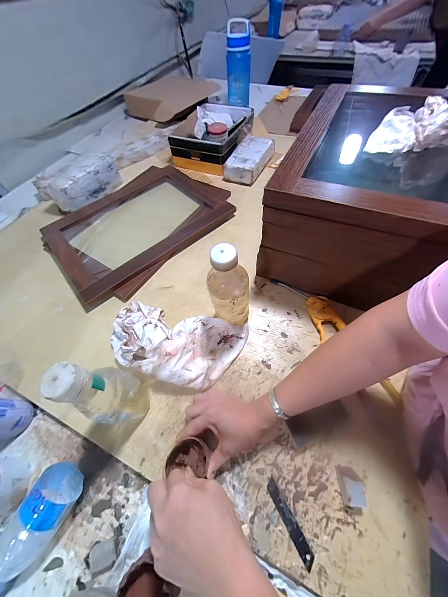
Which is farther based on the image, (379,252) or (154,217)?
(154,217)

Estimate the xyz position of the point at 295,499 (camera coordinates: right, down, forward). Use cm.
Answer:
(10.5, 29.7, 31.8)

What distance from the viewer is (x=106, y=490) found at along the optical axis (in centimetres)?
35.3

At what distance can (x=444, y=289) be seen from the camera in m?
0.201

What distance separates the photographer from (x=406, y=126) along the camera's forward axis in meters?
0.387

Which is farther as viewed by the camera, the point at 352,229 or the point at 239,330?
the point at 239,330

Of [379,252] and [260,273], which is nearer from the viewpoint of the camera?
[379,252]

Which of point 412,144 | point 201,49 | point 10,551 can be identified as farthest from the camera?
point 201,49

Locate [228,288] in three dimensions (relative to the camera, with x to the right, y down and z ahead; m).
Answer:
(0.007, -0.016, 0.344)

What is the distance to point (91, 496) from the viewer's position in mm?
351

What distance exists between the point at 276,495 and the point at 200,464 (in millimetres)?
121

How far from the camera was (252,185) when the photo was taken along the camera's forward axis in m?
0.743

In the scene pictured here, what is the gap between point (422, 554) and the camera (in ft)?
0.924

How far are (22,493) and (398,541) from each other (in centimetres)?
56.9

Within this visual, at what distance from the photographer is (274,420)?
1.029 feet

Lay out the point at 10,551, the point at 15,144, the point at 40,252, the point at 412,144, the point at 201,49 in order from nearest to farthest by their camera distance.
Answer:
the point at 10,551
the point at 412,144
the point at 40,252
the point at 15,144
the point at 201,49

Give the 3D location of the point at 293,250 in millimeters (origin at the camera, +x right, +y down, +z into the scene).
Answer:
(133, -92, 414)

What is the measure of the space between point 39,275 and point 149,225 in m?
0.324

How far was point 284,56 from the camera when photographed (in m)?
1.668

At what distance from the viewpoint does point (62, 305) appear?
0.525 m

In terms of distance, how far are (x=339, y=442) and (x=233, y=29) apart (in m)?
1.516

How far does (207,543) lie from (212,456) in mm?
125

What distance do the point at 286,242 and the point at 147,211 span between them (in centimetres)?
50.9
